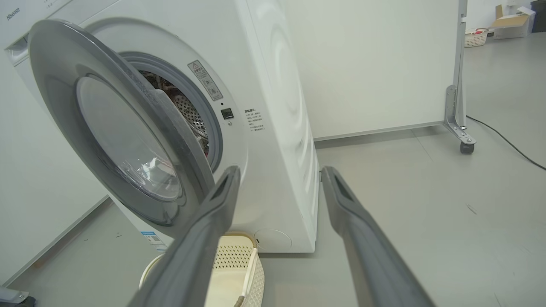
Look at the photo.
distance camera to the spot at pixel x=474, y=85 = 110.5 centimetres
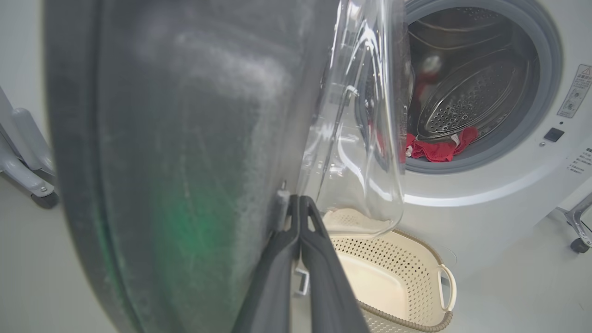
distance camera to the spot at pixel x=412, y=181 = 44.3 centimetres
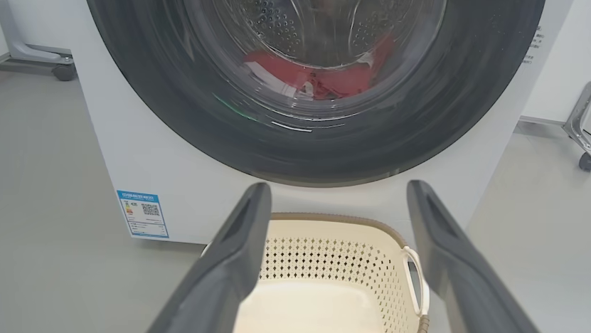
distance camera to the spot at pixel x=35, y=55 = 77.9 centimetres
